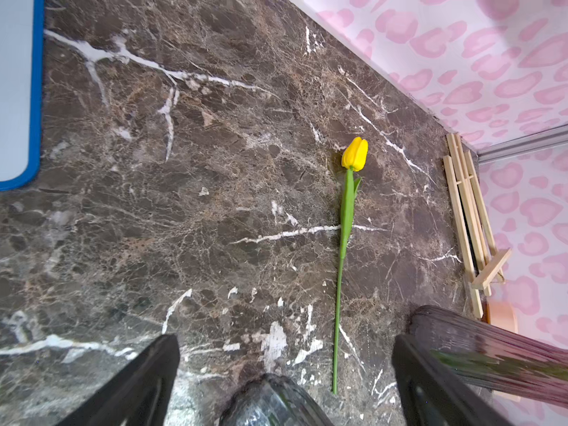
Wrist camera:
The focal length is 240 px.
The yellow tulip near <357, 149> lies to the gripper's right.
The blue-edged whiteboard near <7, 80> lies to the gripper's left.
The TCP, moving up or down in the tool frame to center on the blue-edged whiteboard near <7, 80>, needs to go 9 cm up.
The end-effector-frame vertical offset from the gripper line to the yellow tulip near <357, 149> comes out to 1 cm up.
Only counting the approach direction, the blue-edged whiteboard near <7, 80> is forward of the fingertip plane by 13 cm.
